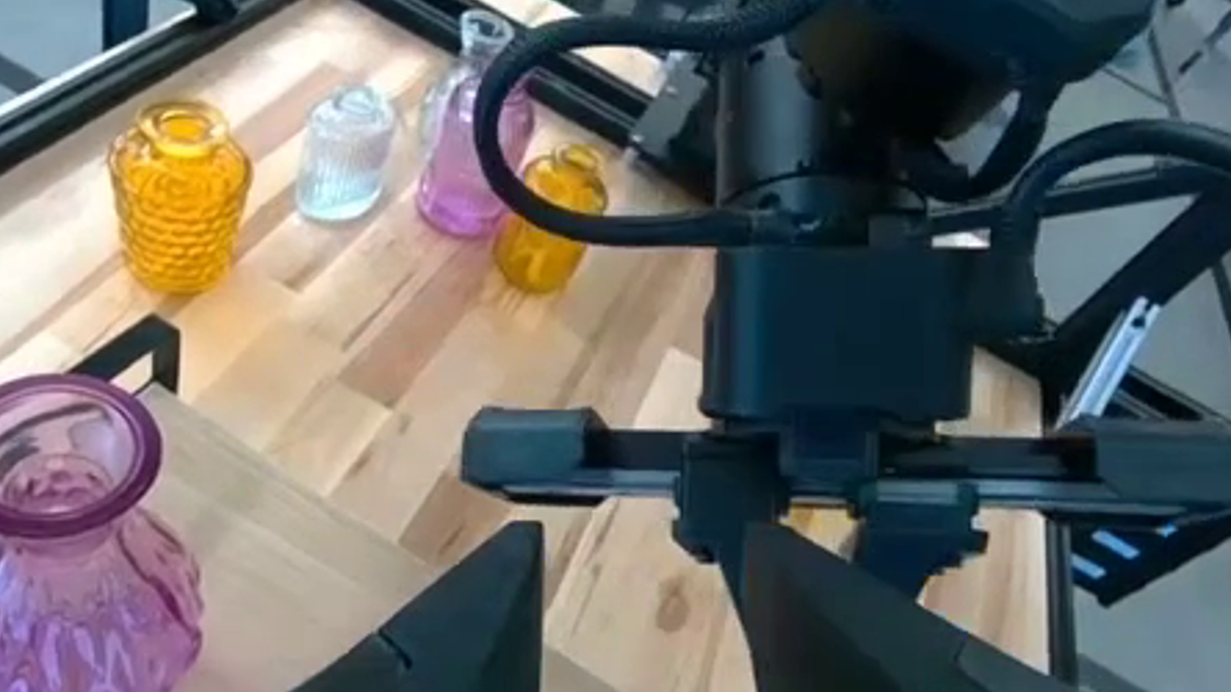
Between the small pink bottle at (463, 208) and the pink vase at (67, 604), the more distant from the lens is the small pink bottle.
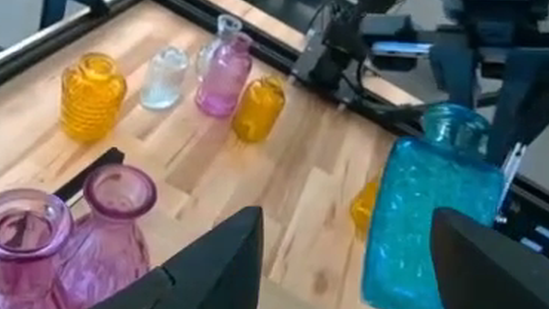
Between the amber vase at (94, 82) and the tall pink vase at (229, 67), the more distant from the lens is the tall pink vase.
